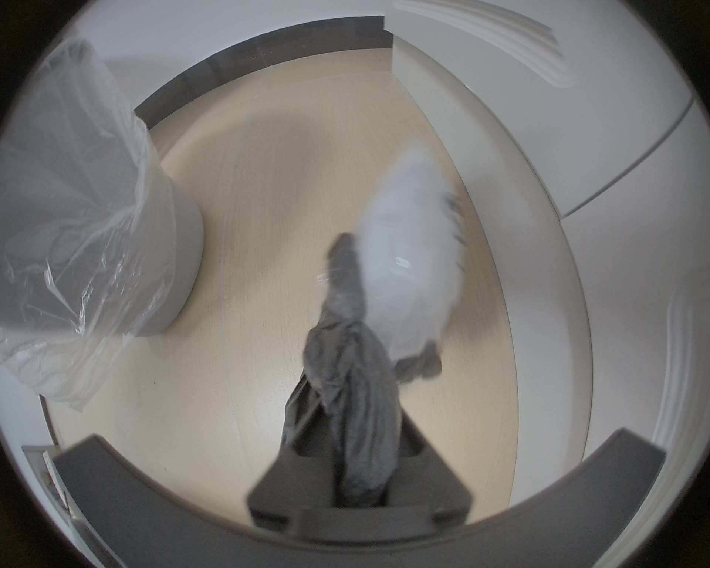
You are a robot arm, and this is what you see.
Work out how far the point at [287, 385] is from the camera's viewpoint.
5.6 inches

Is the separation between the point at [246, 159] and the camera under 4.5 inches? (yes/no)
no

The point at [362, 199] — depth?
7.0 inches

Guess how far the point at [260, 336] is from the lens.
6.0 inches

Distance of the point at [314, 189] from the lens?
7.2 inches

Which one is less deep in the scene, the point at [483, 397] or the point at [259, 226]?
the point at [483, 397]

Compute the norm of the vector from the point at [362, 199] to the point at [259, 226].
4.2 inches

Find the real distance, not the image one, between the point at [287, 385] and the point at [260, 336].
1.9 inches

